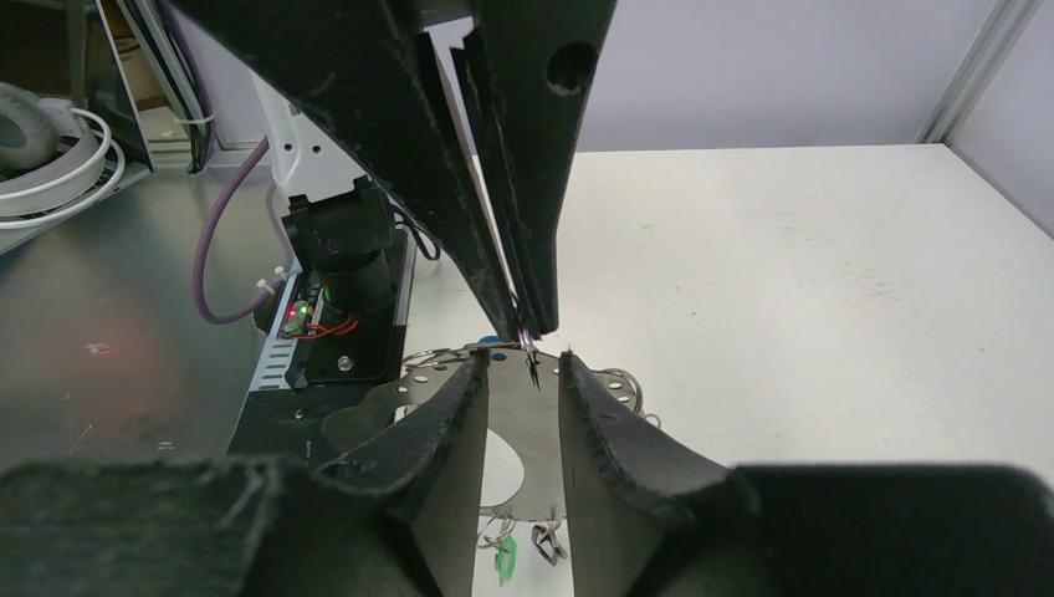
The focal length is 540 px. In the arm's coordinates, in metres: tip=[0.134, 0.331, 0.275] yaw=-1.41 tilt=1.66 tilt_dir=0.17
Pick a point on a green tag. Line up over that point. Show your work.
Green tag: pixel (506, 554)
Going straight down, the gripper lands at: (523, 367)
Gap right in the picture ~ -0.016 m
Gap up in the picture ~ 0.041 m (as if seen from straight overhead; perspective puts the point's pixel below the landing spot)
Picture right, in the arm's axes = (cos(yaw), sin(yaw)) = (cos(-1.41), sin(-1.41)) = (0.160, -0.987)
Picture up, in the arm's axes = (-sin(yaw), cos(yaw)) = (0.987, 0.160)
Move = gap right * picture right + gap up * picture up = -0.016 * (0.160, -0.987) + 0.041 * (0.987, 0.160) = (0.038, 0.022) m
Goal = tip + move = (0.134, 0.331) + (0.038, 0.022) = (0.172, 0.353) m
Distance to move = sqrt(0.038**2 + 0.022**2) = 0.044 m
Lined up before the move (within 0.02 m)? 0.044 >= 0.02, so no
